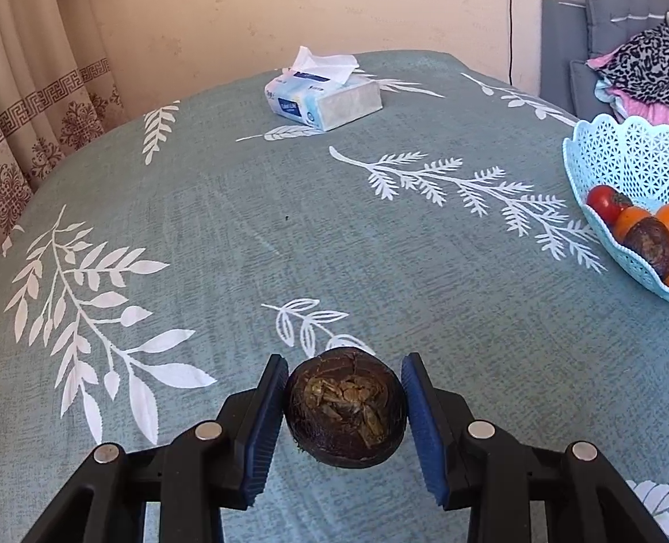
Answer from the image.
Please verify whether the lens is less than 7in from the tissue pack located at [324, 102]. No
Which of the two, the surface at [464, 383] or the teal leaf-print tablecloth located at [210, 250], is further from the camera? The more distant is the teal leaf-print tablecloth located at [210, 250].
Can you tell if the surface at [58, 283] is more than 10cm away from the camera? Yes
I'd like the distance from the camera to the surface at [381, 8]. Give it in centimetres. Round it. 96cm or so.
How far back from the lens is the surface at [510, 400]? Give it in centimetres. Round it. It's roughly 15cm from the lens.
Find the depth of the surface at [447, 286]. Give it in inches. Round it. Maybe 8in.
